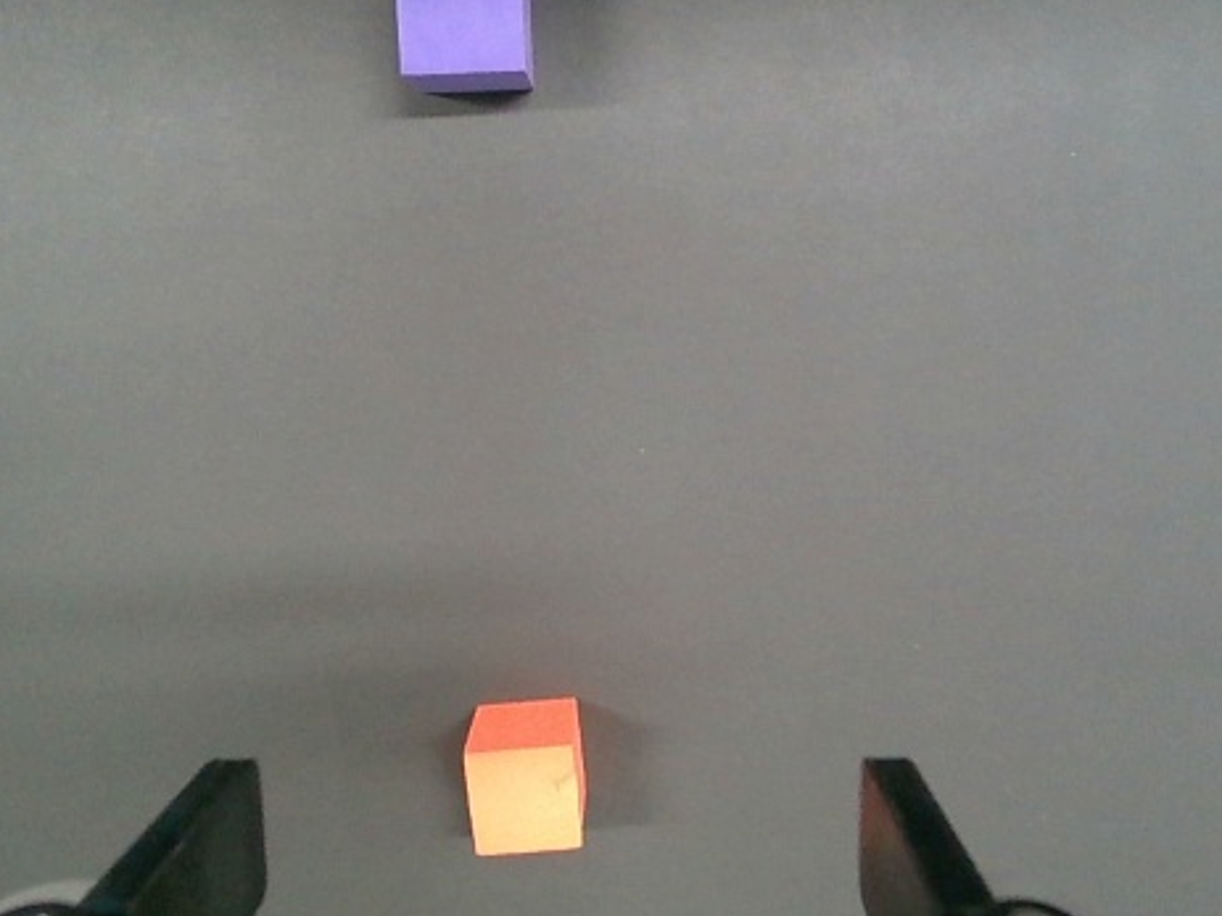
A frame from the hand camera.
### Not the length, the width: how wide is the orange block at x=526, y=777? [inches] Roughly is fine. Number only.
3

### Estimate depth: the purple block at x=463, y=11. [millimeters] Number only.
493

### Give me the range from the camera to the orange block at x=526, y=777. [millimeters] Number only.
559

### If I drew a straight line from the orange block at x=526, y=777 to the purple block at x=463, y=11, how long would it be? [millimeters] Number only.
399

